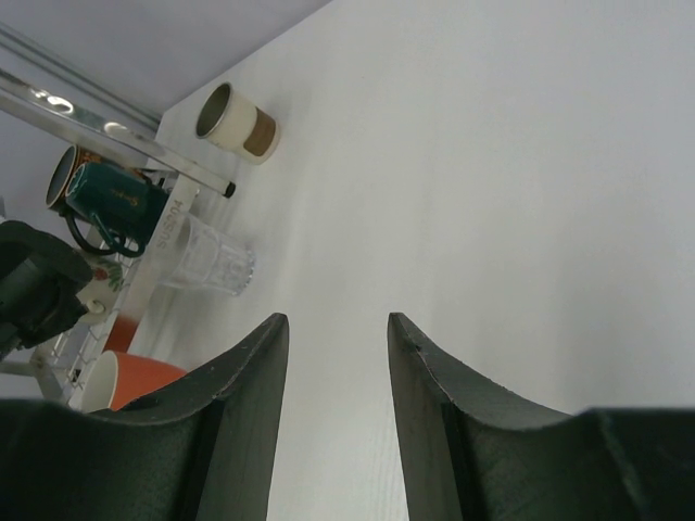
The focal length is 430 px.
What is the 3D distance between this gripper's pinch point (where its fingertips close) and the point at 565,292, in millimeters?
178

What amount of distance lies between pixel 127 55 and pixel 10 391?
0.627 meters

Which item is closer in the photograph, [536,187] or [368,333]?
[536,187]

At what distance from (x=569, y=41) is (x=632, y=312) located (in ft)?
0.692

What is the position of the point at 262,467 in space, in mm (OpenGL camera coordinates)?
(-20, -49, -101)

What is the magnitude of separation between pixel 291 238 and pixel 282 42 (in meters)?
0.357

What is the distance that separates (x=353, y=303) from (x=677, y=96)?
26.6cm

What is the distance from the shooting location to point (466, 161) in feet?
1.127

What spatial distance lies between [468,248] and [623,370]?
127 millimetres

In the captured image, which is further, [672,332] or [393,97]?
[393,97]

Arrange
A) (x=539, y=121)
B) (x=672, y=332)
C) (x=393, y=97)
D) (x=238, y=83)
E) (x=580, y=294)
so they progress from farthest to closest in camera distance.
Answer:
(x=238, y=83), (x=393, y=97), (x=539, y=121), (x=580, y=294), (x=672, y=332)

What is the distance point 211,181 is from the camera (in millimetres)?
570

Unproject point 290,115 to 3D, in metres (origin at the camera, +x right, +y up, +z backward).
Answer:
(-0.074, 0.194, -0.556)

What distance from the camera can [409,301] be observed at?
13.23 inches

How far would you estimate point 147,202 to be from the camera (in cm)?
56.2

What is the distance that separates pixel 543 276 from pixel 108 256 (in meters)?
0.633

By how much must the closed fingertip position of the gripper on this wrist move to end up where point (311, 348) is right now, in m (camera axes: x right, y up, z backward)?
(-0.030, -0.058, -0.242)

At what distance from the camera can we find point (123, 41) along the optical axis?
73.0 centimetres

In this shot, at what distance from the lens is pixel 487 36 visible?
37.3 cm

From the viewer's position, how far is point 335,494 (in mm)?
323

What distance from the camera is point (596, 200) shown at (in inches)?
10.49

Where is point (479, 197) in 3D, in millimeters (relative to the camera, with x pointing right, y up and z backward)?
(101, 51, -325)

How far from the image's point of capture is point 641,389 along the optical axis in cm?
22.1

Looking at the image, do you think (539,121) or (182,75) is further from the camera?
(182,75)

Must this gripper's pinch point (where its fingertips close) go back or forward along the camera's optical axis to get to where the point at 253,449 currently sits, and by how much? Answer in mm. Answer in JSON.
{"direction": "back", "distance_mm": 58}

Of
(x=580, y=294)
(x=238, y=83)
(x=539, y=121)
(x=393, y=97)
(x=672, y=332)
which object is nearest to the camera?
(x=672, y=332)

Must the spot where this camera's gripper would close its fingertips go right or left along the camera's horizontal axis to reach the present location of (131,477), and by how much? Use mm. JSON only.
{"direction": "left", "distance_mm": 20}
